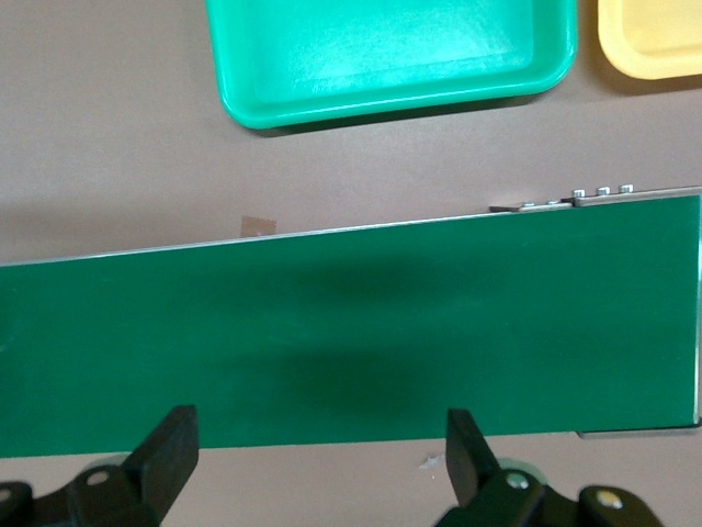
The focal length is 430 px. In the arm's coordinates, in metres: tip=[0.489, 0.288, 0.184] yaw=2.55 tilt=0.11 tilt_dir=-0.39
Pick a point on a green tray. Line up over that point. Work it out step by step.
Green tray: pixel (301, 60)
Going straight down, the gripper lands at: (355, 330)
Offset right in the picture ≈ -0.045 m
Offset up in the picture ≈ 0.193 m
Picture right, in the arm's axes = (cos(yaw), sin(yaw)) = (cos(2.55), sin(2.55)) = (-0.830, 0.558)
Picture up, in the arm's axes = (-sin(yaw), cos(yaw)) = (-0.558, -0.830)
Move = offset right × picture right + offset up × picture up = -0.045 × (-0.830, 0.558) + 0.193 × (-0.558, -0.830) = (-0.070, -0.185) m
New position = tip + move = (0.489, 0.288) + (-0.070, -0.185) = (0.419, 0.103) m
Distance to move = √((-0.070)² + (-0.185)²) = 0.198 m
Lined up before the move (within 0.02 m)? 0.198 ≥ 0.02, so no
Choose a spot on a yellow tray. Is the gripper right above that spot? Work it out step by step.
Yellow tray: pixel (649, 37)
Going straight down, the gripper lands at: (355, 330)
Offset right in the picture ≈ 0.206 m
Offset up in the picture ≈ 0.197 m
Picture right, in the arm's axes = (cos(yaw), sin(yaw)) = (cos(2.55), sin(2.55)) = (-0.830, 0.558)
Picture up, in the arm's axes = (-sin(yaw), cos(yaw)) = (-0.558, -0.830)
Move = offset right × picture right + offset up × picture up = 0.206 × (-0.830, 0.558) + 0.197 × (-0.558, -0.830) = (-0.281, -0.049) m
New position = tip + move = (0.489, 0.288) + (-0.281, -0.049) = (0.208, 0.239) m
Distance to move = √((-0.281)² + (-0.049)²) = 0.285 m
Lined up (within 0.02 m)? 0.285 ≥ 0.02, so no
